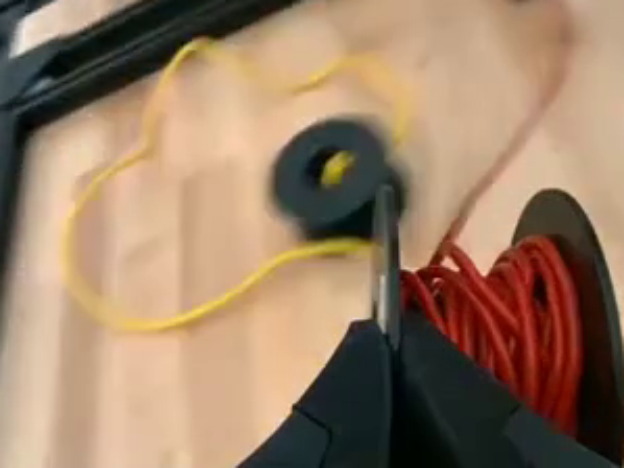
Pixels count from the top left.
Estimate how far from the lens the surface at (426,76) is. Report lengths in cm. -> Around 40.2 cm.
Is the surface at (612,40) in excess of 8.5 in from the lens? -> Yes.
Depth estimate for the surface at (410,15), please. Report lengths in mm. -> Around 437 mm.
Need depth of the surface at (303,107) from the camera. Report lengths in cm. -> Around 43.3 cm.
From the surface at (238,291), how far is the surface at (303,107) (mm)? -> Around 133 mm.
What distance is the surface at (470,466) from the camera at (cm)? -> Around 6.3 cm.
